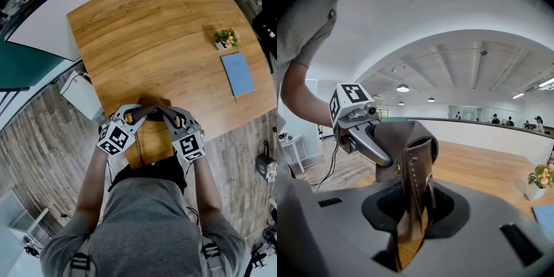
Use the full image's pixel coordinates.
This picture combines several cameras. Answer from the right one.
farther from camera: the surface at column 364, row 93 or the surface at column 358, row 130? Between the surface at column 358, row 130 and the surface at column 364, row 93, the one that lies farther from the camera is the surface at column 364, row 93.
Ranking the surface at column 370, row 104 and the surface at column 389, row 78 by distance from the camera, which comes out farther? Between the surface at column 389, row 78 and the surface at column 370, row 104, the one that lies farther from the camera is the surface at column 389, row 78.
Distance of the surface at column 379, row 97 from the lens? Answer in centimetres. From where the picture was taken, the surface at column 379, row 97 is about 533.9 centimetres away.
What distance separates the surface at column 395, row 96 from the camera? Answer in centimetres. The image puts the surface at column 395, row 96 at a depth of 646.6 centimetres.
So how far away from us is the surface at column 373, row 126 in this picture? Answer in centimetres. From the lens, the surface at column 373, row 126 is about 17.5 centimetres away.
